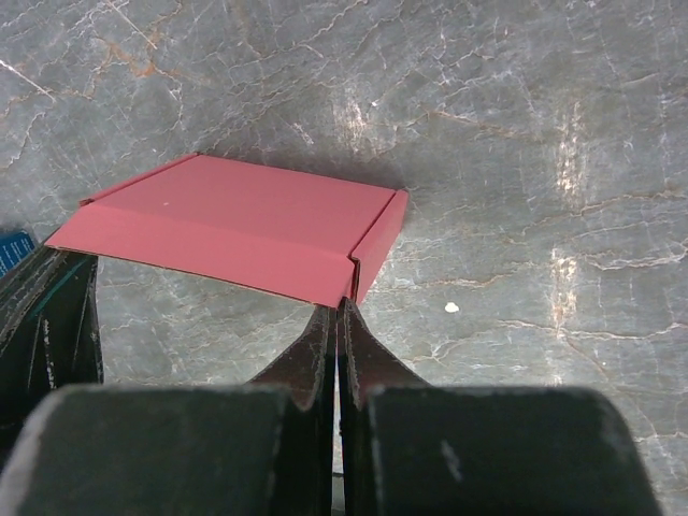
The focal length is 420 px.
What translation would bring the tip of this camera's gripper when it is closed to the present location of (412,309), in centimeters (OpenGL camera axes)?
(4.2, -1.1, -9.2)

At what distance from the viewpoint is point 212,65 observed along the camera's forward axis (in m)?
0.220

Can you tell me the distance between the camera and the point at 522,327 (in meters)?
0.224

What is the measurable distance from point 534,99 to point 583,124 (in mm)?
23

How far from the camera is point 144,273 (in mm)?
300

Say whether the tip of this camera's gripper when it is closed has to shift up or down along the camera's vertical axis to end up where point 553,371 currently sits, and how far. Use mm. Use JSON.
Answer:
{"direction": "down", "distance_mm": 44}

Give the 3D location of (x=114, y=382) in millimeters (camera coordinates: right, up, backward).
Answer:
(-200, -109, -367)

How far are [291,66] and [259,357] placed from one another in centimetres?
19.1

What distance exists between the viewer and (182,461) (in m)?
0.031

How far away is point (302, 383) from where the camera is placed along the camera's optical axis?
0.259ft

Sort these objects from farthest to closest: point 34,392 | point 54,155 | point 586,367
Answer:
point 54,155 > point 586,367 > point 34,392

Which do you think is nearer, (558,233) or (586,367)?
(558,233)

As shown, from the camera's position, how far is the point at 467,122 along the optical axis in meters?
0.192

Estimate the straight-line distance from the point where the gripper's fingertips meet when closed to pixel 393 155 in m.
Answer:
0.096

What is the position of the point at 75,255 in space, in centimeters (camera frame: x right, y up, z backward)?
(-11.2, 0.1, -17.6)

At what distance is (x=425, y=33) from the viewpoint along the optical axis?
0.183 m

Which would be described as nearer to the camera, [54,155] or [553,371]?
[553,371]

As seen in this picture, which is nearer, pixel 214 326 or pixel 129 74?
pixel 129 74

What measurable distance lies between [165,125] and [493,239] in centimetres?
19.5

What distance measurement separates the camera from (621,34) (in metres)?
0.162

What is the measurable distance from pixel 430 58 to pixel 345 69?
0.040m

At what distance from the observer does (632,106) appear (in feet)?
0.558

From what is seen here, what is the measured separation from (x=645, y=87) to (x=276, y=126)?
166mm

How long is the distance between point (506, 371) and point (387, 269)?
0.295ft

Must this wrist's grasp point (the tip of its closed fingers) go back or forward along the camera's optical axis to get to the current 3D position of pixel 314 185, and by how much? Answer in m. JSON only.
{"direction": "forward", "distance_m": 0.060}

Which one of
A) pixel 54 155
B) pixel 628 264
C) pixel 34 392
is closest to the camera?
pixel 34 392

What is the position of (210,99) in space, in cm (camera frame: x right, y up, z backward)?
(-7.2, 8.7, -22.8)
